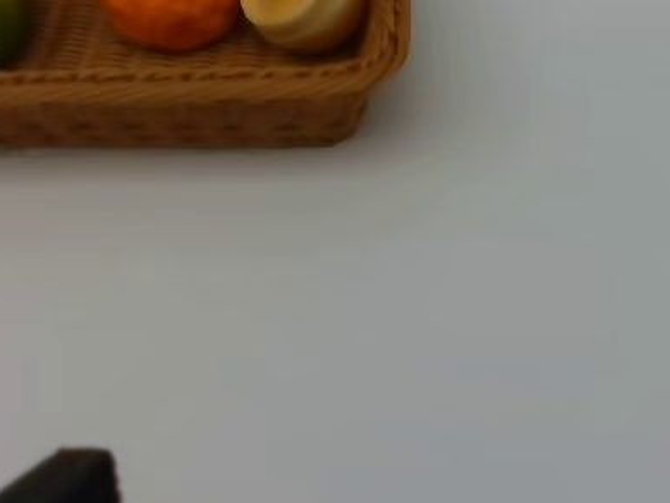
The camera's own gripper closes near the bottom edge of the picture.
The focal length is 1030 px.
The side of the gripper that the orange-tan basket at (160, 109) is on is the left.
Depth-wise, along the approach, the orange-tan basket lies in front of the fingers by 39.5 cm.
